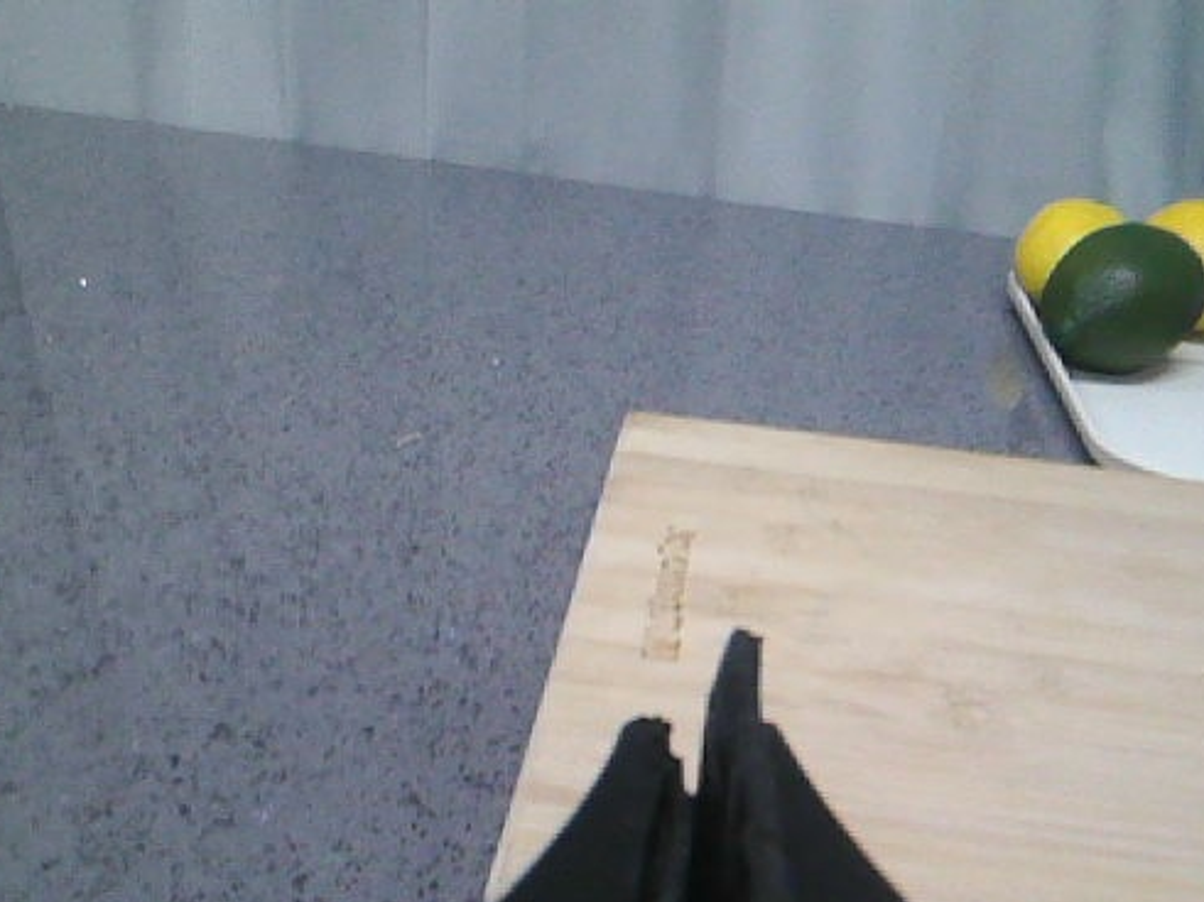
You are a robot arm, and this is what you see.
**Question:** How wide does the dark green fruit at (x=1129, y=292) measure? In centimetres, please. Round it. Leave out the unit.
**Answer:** 7

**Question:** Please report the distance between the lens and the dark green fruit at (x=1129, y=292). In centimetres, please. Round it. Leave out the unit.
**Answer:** 54

